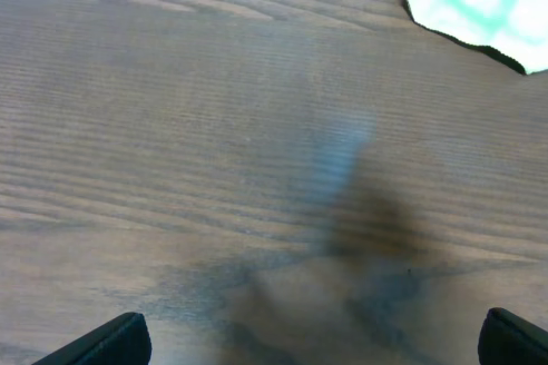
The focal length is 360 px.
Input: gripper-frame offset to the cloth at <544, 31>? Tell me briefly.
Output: Shift 188 mm to the right, 68 mm up and 246 mm forward.
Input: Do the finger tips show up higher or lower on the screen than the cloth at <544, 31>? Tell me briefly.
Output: In the image, the finger tips appear lower than the cloth at <544, 31>.
